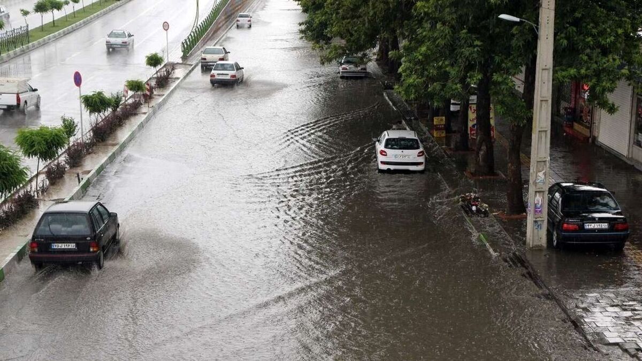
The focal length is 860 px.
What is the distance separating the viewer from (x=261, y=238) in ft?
65.2

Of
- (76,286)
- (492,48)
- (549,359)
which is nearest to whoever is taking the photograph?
(549,359)

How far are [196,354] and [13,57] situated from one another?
137 feet

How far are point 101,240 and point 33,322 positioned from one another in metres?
3.08

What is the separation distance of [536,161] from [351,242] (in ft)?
14.7

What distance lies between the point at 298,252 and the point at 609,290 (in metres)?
6.49

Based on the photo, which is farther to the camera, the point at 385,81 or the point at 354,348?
the point at 385,81

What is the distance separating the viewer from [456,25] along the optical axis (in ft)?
68.9

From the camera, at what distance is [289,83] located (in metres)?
44.5

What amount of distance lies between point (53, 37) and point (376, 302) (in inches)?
1905

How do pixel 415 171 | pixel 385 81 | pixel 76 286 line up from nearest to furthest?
pixel 76 286
pixel 415 171
pixel 385 81

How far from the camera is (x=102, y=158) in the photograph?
2778 centimetres

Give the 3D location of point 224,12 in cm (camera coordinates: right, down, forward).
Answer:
(-815, -1430, 7275)

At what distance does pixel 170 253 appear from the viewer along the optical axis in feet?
61.6

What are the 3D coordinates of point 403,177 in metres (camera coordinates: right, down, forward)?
(2.50, -0.08, 25.95)

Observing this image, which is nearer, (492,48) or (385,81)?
(492,48)

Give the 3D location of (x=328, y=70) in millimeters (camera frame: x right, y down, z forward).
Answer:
(450, -6392, 49719)

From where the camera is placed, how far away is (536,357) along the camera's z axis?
44.4ft

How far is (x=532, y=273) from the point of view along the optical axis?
17469 mm

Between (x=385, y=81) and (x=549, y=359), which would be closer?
(x=549, y=359)

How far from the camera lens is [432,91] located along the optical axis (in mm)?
22562

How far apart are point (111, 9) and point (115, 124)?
4533 cm

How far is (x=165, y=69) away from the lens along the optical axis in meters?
47.4
